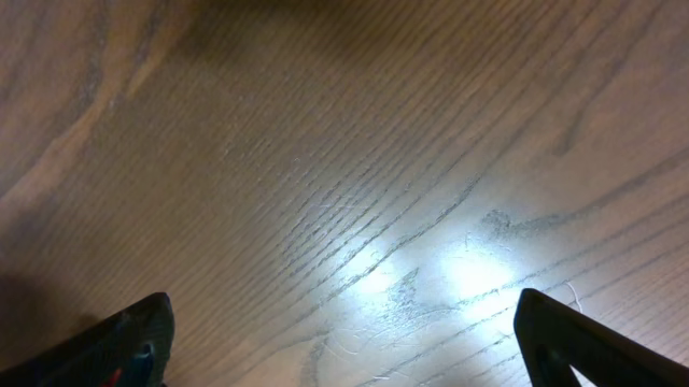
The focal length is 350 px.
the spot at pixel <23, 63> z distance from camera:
18.3cm
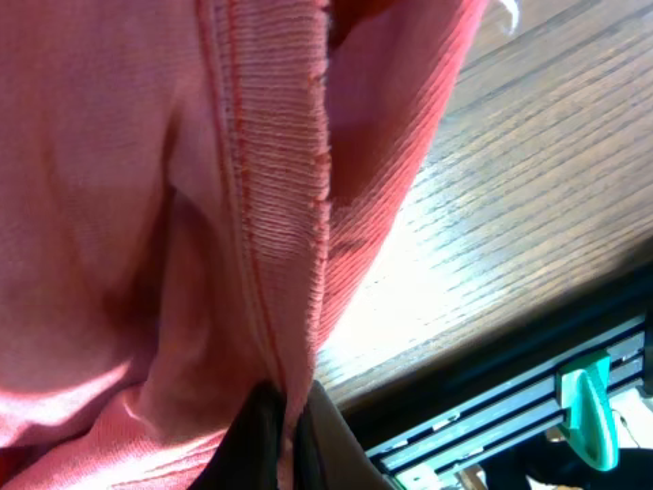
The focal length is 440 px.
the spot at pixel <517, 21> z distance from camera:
12.5cm
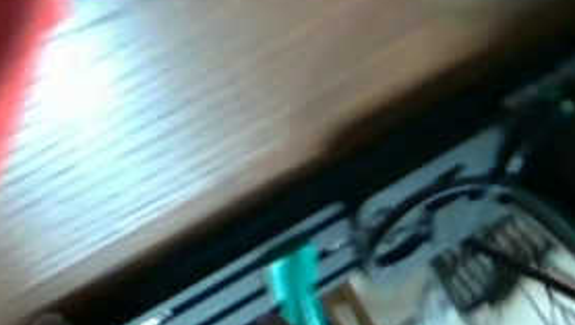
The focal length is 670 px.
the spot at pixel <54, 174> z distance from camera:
22.2cm
